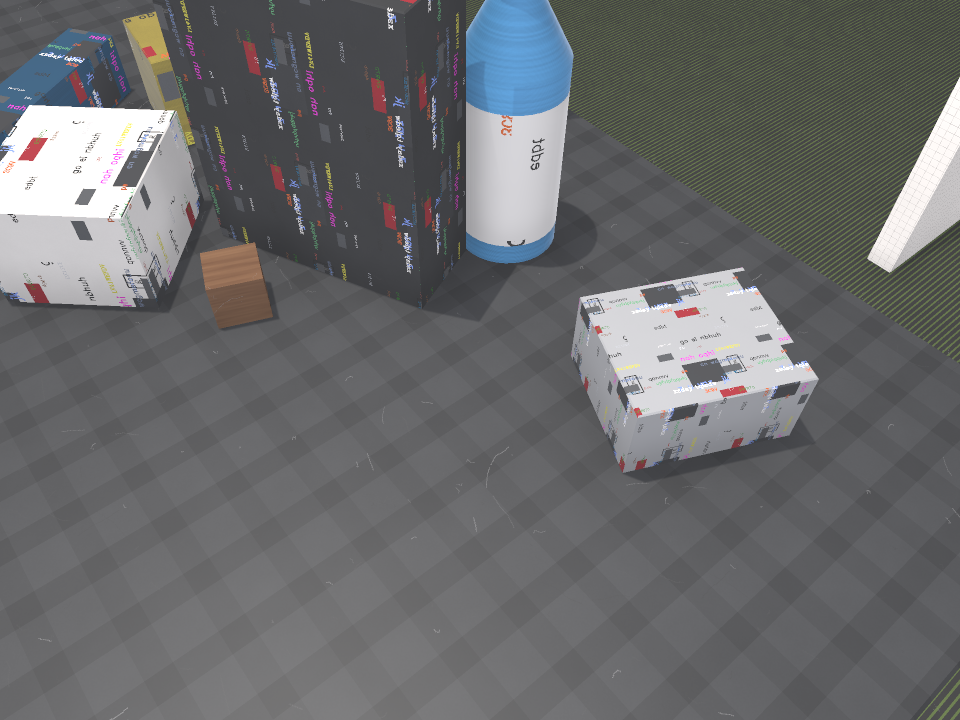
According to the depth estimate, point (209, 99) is 463 mm from the camera.
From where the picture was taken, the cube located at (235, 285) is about 477 mm away.
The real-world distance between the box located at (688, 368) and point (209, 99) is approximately 305 mm.
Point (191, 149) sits 615 mm from the camera.
